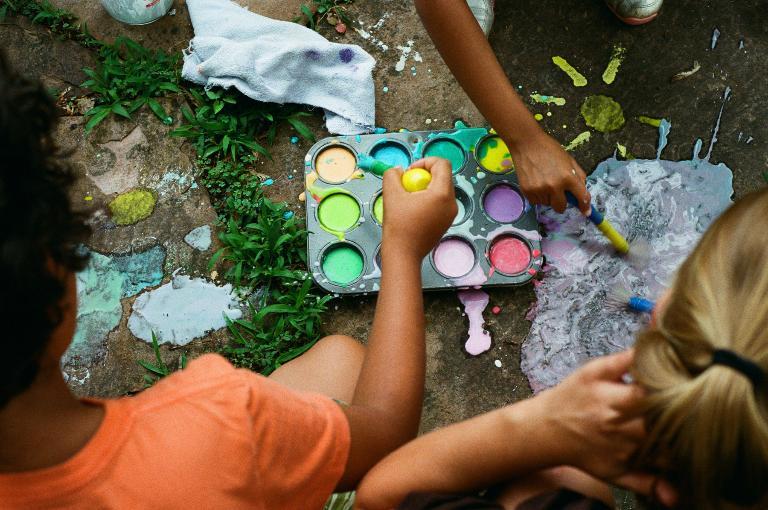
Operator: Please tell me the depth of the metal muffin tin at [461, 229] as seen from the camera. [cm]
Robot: 93.0 centimeters
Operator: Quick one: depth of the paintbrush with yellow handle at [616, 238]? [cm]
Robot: 89.1 centimeters
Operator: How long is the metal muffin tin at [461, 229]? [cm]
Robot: 32.3 centimeters
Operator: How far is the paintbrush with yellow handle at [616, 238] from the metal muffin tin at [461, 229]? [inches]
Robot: 8.1 inches
